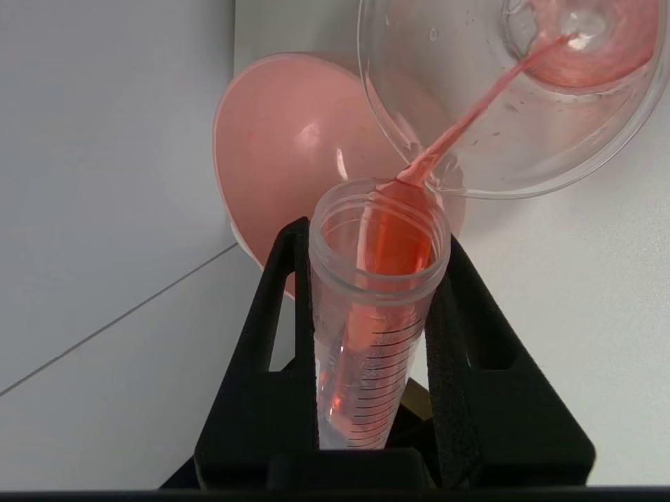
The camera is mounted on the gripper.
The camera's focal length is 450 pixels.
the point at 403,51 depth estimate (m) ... 0.150
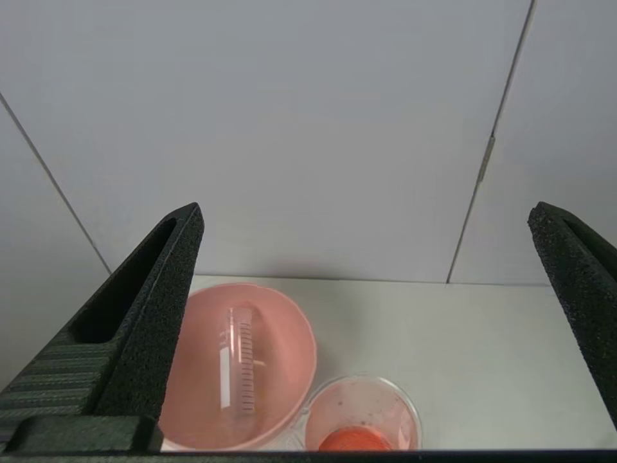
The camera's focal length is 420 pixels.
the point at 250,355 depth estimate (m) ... 0.393
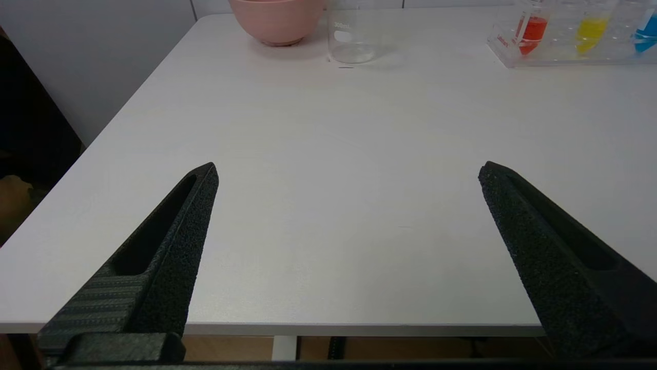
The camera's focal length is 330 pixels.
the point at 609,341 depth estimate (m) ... 0.064
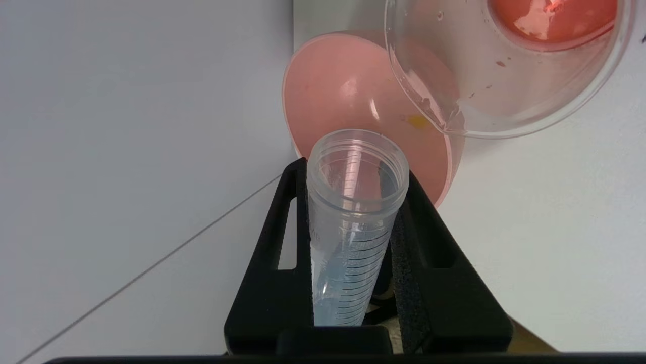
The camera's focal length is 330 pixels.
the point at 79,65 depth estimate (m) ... 0.203
